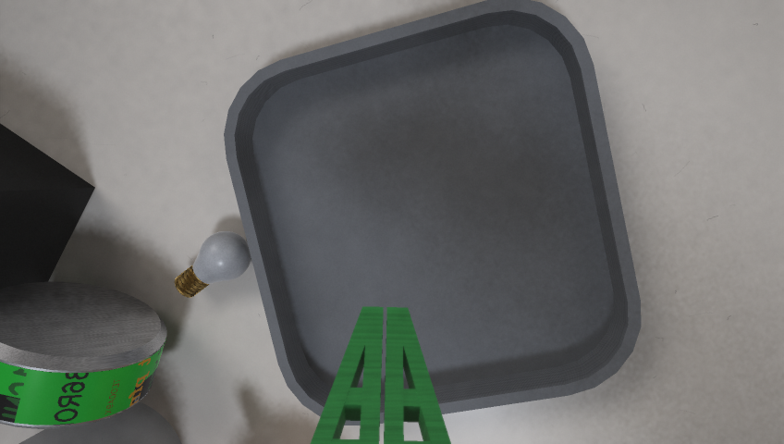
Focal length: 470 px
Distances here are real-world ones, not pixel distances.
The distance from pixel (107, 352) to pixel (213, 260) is 6 cm.
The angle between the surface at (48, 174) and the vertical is 0 degrees.
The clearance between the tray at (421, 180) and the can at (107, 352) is 5 cm.
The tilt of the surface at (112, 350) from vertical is 0 degrees.
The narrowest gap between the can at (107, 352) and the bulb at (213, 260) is 2 cm.
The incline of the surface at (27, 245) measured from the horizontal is 90 degrees.
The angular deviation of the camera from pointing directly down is 10 degrees.
